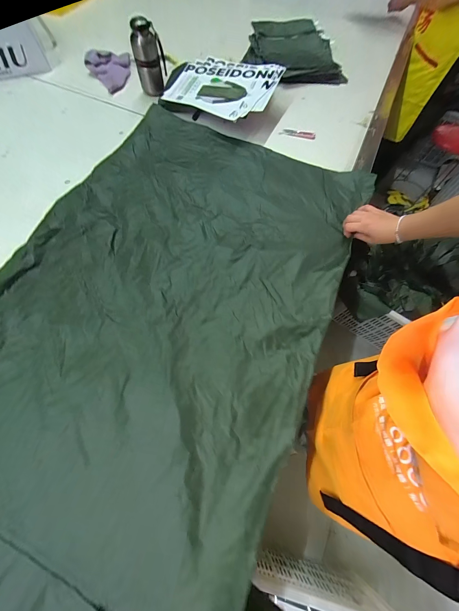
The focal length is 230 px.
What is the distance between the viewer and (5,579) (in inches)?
12.63

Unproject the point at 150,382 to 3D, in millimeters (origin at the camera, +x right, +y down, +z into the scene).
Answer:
(-141, 138, 417)

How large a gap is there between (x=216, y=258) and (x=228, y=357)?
222 millimetres

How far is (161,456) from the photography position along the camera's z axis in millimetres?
378

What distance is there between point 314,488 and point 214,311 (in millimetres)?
541

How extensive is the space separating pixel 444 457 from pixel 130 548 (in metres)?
0.413

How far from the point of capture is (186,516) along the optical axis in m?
0.348

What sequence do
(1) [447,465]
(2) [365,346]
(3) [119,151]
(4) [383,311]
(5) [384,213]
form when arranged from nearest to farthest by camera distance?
(1) [447,465], (5) [384,213], (3) [119,151], (4) [383,311], (2) [365,346]

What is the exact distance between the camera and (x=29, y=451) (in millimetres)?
373

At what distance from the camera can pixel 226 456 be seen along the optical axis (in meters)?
0.381

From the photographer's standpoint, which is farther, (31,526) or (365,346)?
(365,346)

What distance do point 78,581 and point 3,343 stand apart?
0.398 meters

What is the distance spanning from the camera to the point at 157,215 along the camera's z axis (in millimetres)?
570

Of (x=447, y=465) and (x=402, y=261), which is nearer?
(x=447, y=465)

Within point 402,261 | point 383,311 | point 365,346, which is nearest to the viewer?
point 383,311

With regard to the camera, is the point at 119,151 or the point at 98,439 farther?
the point at 119,151

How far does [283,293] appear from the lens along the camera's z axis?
20.07 inches

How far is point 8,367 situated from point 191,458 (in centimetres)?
37.0

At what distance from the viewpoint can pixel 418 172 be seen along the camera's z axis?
1.932m

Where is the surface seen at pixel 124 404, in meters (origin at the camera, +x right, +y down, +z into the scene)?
(-0.182, 0.172, 0.404)

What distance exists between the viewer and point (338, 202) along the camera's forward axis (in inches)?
23.91

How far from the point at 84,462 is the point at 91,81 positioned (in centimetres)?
112.4

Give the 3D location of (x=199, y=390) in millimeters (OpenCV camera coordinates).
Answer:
(-53, 153, 417)
